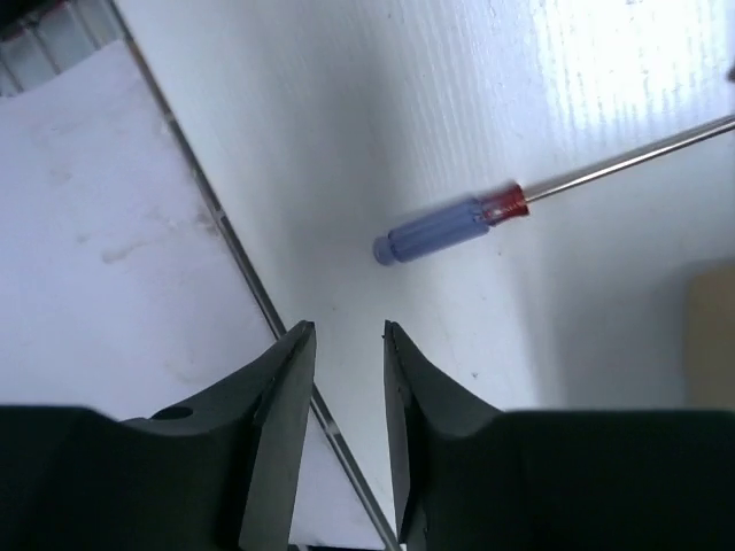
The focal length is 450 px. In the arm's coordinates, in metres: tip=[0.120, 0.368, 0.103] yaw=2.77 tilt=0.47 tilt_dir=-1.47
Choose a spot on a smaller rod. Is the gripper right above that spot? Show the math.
Smaller rod: pixel (701, 131)
Spot straight below the gripper: (392, 245)
Offset right in the image ≈ 0.119 m
Offset up in the image ≈ 0.057 m
Image right, in the arm's axes = (cos(yaw), sin(yaw)) = (cos(2.77), sin(2.77)) = (-0.932, 0.363)
Image up, in the arm's axes = (-sin(yaw), cos(yaw)) = (-0.363, -0.932)
Move = offset right × image right + offset up × image up = 0.119 × (-0.932, 0.363) + 0.057 × (-0.363, -0.932) = (-0.132, -0.010) m
Goal = tip + move = (0.120, 0.368) + (-0.132, -0.010) = (-0.012, 0.358) m
Length of the move = √((-0.132)² + (-0.010)²) = 0.132 m
Lined up (within 0.02 m)? 0.132 ≥ 0.02, so no
